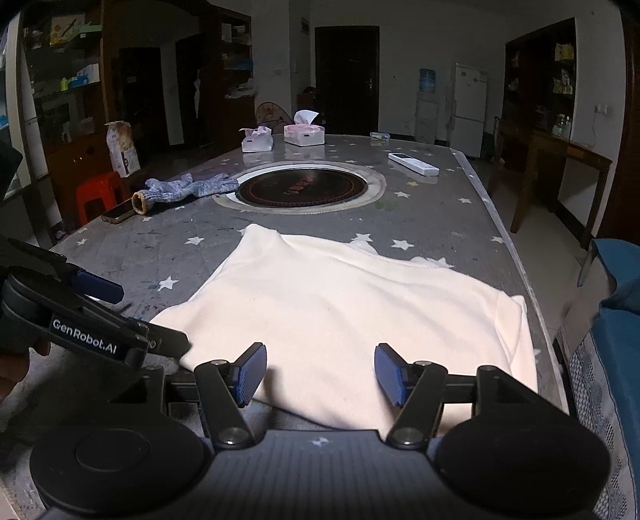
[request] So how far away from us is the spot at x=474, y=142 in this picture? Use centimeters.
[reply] 362.7 centimeters
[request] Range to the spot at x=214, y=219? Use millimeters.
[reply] 397 millimeters
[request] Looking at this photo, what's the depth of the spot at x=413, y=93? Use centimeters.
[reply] 383.4 centimeters
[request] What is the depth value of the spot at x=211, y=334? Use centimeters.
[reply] 19.2 centimeters
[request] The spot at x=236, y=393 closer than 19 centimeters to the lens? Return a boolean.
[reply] true
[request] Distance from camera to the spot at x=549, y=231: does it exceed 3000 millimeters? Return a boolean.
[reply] false
